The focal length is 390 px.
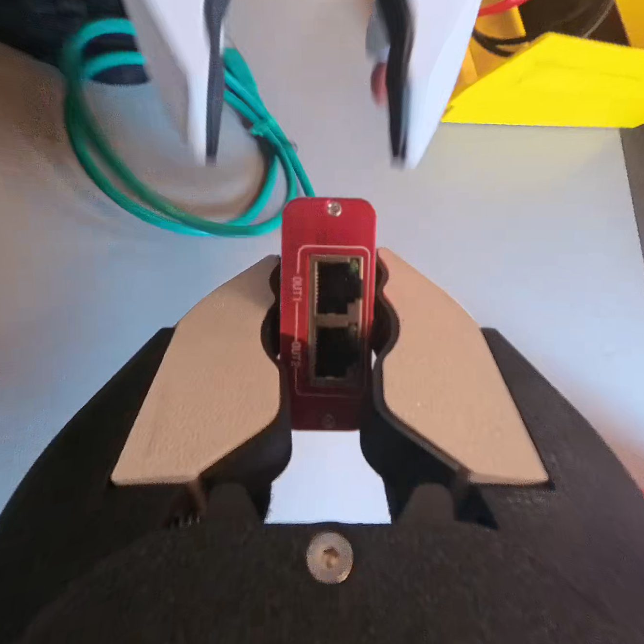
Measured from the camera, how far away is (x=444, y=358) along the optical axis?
0.09 metres

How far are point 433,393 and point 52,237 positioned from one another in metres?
0.21

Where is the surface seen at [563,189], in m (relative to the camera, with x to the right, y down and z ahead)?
(0.224, -0.124, 0.343)

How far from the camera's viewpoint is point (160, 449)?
70mm

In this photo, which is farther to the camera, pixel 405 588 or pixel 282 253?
pixel 282 253

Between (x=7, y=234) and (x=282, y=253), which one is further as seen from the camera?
(x=7, y=234)

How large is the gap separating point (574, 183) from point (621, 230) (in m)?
0.07

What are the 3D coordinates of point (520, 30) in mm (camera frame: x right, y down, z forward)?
(192, -282, 344)

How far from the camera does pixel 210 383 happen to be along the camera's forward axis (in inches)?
3.19

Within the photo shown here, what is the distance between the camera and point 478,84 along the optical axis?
24.4 cm

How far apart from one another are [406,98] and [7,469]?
0.22 meters

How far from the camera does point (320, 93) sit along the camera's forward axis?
0.27m

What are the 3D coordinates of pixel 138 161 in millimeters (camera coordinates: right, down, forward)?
(-105, -94, 218)

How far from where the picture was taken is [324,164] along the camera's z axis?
26.0 centimetres

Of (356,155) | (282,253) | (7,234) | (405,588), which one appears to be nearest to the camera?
(405,588)

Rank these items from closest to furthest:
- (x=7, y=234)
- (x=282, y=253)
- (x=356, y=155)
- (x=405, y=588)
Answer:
(x=405, y=588) < (x=282, y=253) < (x=7, y=234) < (x=356, y=155)

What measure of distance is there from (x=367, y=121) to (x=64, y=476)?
285 mm

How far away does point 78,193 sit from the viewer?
20.6cm

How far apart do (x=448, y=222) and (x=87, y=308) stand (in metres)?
0.24

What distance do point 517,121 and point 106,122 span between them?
320 mm

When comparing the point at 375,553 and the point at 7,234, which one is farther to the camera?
the point at 7,234

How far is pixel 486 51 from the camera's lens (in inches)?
12.86

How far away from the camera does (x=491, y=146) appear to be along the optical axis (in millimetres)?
319
